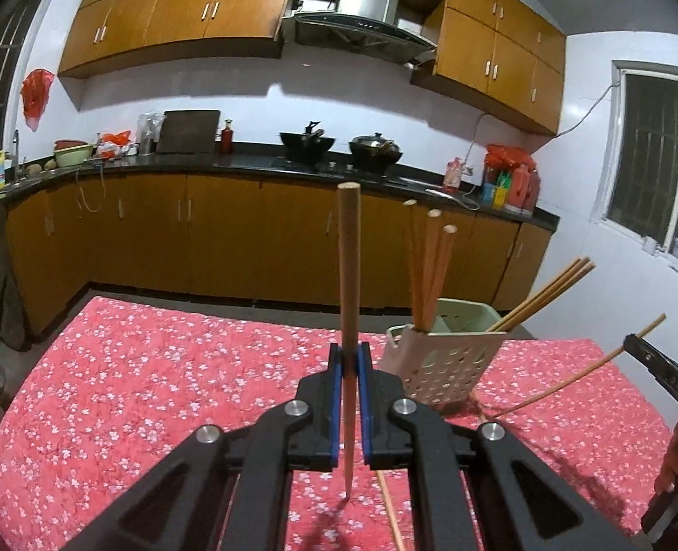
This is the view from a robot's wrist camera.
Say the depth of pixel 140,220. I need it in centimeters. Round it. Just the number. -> 123
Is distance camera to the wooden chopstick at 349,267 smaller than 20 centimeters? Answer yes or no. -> Yes.
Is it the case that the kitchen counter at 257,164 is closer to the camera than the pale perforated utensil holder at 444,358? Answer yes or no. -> No.
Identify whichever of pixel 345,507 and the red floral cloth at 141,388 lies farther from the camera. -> red floral cloth at 141,388
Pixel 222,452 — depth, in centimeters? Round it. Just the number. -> 6
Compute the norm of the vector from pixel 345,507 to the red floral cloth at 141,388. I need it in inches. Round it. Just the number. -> 11
